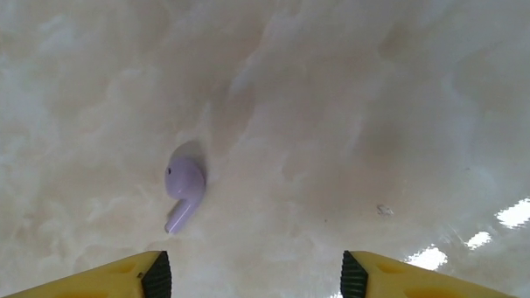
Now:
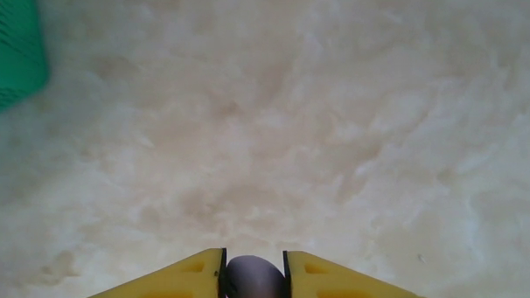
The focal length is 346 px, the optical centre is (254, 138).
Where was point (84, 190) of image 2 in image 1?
out of view
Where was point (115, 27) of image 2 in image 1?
out of view
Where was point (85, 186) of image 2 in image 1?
out of view
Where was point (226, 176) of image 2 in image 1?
[32, 162]
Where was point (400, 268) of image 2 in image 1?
[352, 236]
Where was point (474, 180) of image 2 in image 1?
[452, 35]
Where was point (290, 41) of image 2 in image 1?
out of view
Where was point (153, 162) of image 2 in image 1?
out of view
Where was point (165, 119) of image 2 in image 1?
out of view
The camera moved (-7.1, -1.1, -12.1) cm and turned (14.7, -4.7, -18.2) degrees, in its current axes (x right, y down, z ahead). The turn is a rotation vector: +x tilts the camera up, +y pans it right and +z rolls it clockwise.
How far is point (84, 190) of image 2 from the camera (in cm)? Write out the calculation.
In image 1: out of view, so can't triangulate
Depth by eye ≈ 32.4 cm
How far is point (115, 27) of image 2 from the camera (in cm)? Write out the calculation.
In image 1: out of view, so can't triangulate
Depth by eye ≈ 34.6 cm
